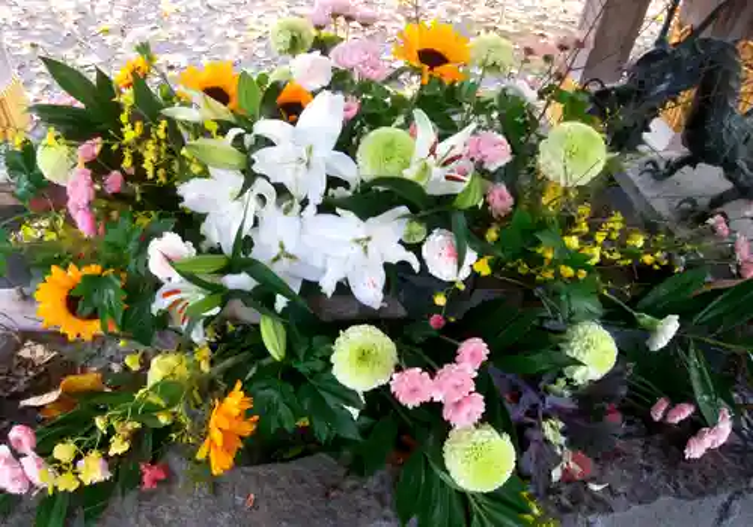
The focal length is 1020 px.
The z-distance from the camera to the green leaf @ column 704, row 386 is 1.46 meters.
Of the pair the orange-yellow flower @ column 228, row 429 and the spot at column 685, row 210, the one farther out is the spot at column 685, row 210.
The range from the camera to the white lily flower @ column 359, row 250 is 1.20 meters.
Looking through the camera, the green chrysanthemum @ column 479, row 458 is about 1.22 meters away.
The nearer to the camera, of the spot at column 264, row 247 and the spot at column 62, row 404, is the spot at column 264, row 247.
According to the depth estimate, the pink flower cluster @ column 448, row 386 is 1.22 meters from the camera.
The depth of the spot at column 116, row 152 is 1.37 meters.
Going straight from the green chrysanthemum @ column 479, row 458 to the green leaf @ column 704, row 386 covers 0.42 meters.
